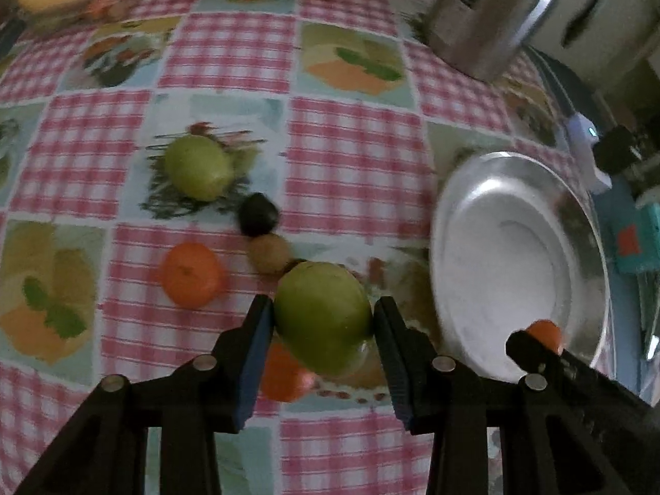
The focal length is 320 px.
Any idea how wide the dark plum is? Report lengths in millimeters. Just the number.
27
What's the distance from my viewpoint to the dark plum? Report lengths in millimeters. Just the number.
193
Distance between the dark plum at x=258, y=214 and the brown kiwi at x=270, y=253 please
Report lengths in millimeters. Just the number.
26
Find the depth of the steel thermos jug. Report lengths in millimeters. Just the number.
232
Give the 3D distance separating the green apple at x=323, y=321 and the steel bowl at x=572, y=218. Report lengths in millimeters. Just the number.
303
